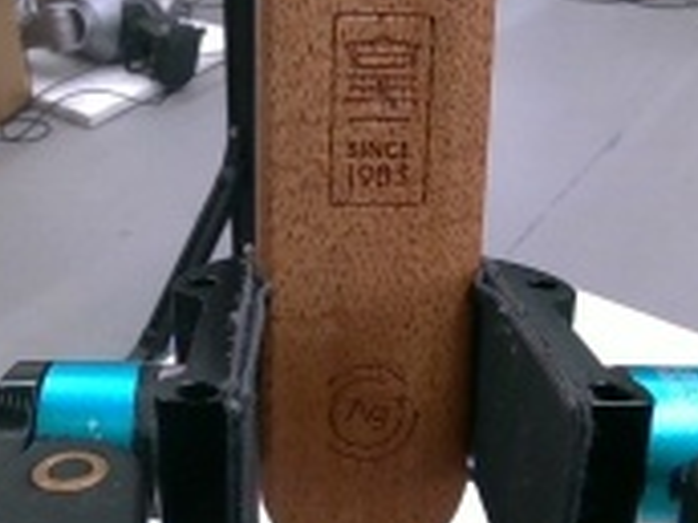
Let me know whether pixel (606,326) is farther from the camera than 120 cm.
No
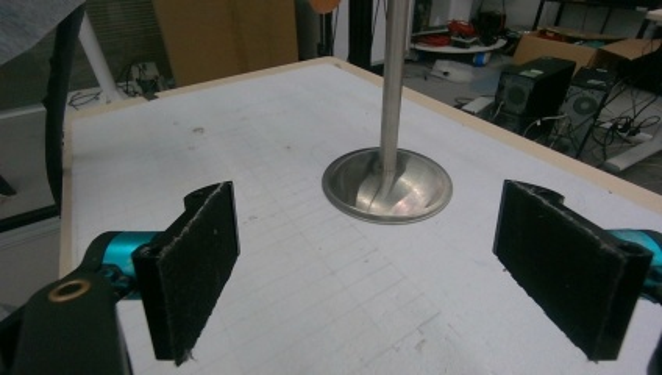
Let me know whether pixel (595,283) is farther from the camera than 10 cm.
No
